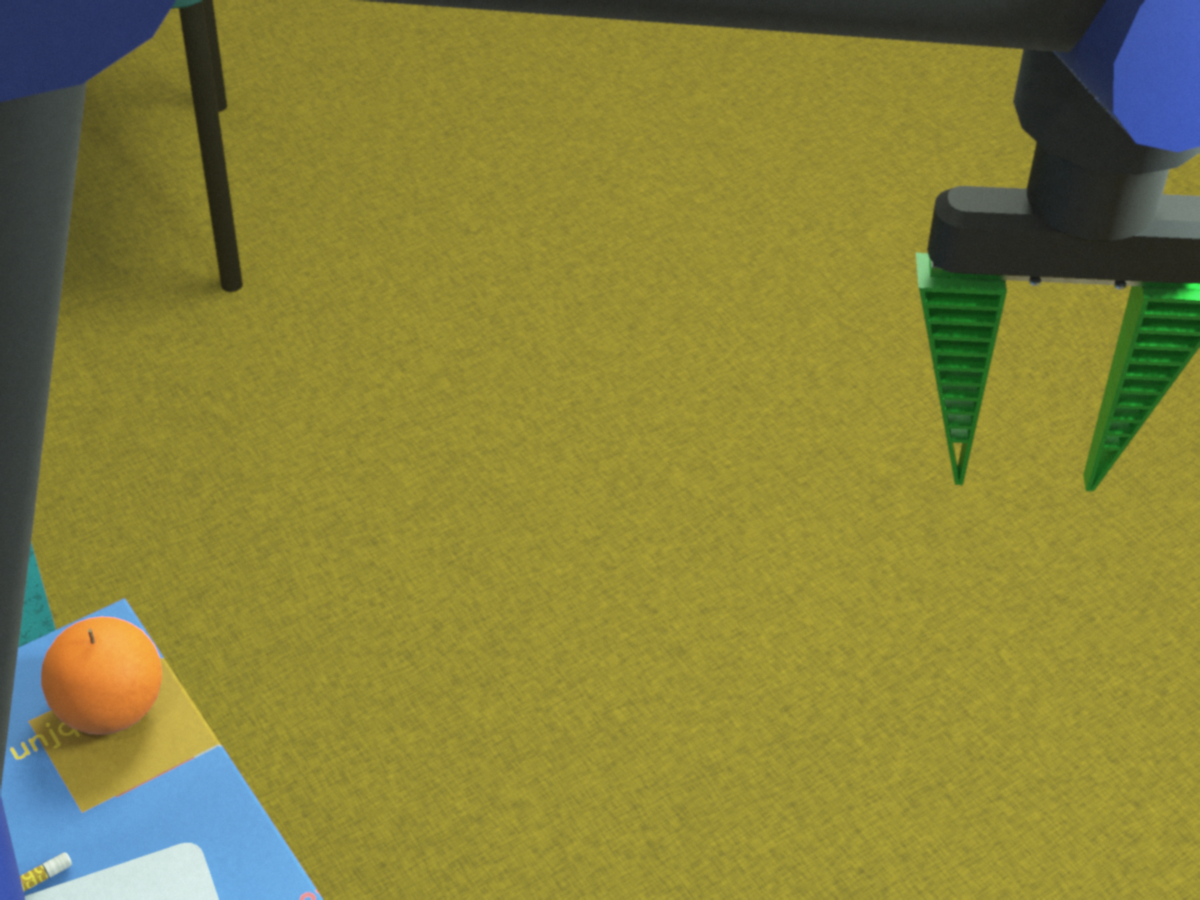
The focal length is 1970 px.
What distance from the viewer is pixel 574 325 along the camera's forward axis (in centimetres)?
249.5

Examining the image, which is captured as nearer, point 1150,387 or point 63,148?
point 63,148

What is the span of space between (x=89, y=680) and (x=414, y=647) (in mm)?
1125

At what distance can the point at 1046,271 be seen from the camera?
78.5 centimetres

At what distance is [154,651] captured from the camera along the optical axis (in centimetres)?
104.9

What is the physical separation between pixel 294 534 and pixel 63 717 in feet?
3.985

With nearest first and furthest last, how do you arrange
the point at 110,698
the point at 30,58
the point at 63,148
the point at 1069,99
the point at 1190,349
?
the point at 30,58
the point at 63,148
the point at 1069,99
the point at 1190,349
the point at 110,698

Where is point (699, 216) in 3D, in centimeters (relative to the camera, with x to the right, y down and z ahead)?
(13.4, -31.4, 264.7)

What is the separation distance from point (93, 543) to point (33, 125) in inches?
69.46

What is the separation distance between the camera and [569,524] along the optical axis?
226.6 cm

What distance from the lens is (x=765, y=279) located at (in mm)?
2564

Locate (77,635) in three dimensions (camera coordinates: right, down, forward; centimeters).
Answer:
(-27.4, 9.7, 103.4)

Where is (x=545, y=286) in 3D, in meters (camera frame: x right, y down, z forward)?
(-0.070, -0.211, 2.543)

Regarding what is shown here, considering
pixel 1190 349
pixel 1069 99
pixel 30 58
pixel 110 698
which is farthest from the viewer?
pixel 110 698

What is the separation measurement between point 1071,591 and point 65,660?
1.442 metres

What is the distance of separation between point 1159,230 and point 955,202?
80 mm

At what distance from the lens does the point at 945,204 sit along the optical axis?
2.545 ft

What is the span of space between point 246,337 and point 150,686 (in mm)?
1463

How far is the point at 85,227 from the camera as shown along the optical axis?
259.9 cm

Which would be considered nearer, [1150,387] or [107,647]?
[1150,387]

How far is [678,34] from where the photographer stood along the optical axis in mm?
2933

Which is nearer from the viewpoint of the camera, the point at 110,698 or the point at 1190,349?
the point at 1190,349

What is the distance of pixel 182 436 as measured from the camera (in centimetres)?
234.5
